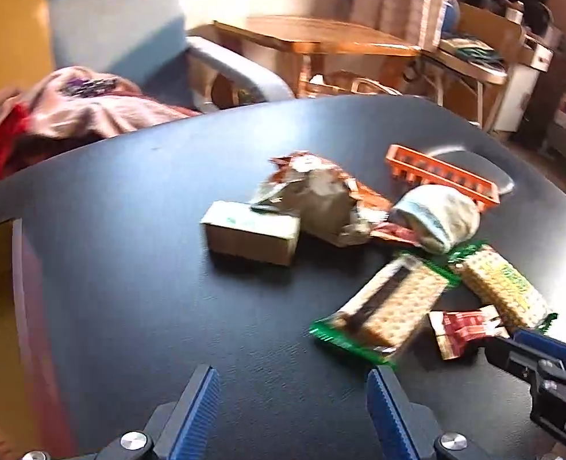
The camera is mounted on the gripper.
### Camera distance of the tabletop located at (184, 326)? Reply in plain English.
The camera is separated from the tabletop located at (184, 326) by 23.2 centimeters.

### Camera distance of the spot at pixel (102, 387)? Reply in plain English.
The camera is separated from the spot at pixel (102, 387) by 19.0 centimeters.

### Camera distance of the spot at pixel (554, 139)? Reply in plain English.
The camera is separated from the spot at pixel (554, 139) by 181.2 centimeters.

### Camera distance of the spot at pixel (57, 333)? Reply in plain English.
The camera is separated from the spot at pixel (57, 333) by 21.5 centimeters.

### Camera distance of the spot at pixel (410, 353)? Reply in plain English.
The camera is separated from the spot at pixel (410, 353) by 22.5 centimeters.

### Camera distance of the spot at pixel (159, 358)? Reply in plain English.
The camera is separated from the spot at pixel (159, 358) by 21.1 centimeters.

